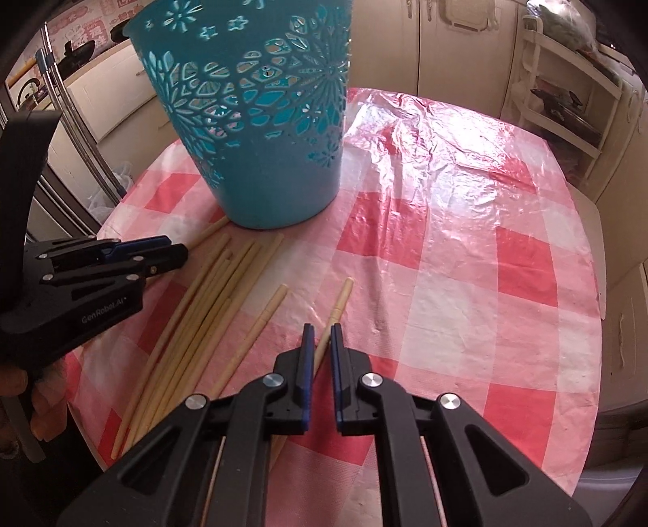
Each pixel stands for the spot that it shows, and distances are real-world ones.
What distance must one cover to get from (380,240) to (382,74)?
1.031m

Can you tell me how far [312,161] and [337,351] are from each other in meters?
0.103

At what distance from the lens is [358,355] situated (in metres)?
0.096

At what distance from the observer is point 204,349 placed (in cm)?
13.1

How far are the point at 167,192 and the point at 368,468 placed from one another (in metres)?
0.288

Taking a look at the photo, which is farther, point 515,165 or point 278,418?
point 515,165

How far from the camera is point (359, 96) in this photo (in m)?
0.269

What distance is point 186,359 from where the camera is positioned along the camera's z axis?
0.419 feet

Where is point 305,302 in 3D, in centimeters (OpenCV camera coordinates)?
(-1.0, 1.7, 14.1)

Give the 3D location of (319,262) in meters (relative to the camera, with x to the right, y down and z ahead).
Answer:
(-0.003, -0.005, 0.153)

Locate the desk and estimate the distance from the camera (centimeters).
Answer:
(445, 263), 14.1 centimeters

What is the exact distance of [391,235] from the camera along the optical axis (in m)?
0.156

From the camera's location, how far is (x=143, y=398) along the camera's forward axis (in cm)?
11.5

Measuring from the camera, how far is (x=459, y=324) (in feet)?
0.397

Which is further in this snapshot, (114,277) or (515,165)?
(515,165)

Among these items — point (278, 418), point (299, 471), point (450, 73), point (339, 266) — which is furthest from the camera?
point (450, 73)

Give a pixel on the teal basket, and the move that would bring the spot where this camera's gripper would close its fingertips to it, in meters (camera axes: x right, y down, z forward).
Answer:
(259, 121), offset (-0.031, -0.106, -0.032)

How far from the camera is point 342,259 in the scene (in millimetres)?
152

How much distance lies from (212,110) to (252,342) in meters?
0.120
